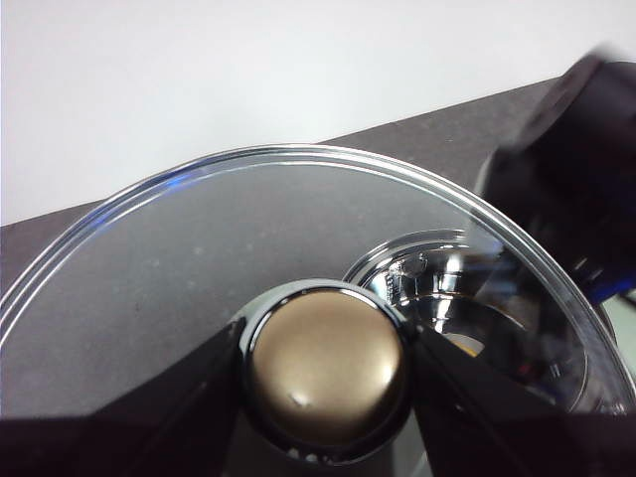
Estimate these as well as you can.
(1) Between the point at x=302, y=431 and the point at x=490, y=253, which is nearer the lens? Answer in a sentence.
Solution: That's the point at x=302, y=431.
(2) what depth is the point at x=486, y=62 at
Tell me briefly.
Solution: About 35.1 inches from the camera.
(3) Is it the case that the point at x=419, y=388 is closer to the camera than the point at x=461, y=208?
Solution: Yes.
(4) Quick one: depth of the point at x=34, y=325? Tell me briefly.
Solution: Around 6.4 inches.
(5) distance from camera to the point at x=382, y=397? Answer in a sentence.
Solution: Its depth is about 4.0 inches.
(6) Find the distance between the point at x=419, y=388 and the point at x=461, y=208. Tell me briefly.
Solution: Roughly 3.9 inches.
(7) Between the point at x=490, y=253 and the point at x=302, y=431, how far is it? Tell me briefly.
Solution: About 4.8 inches, straight-line.
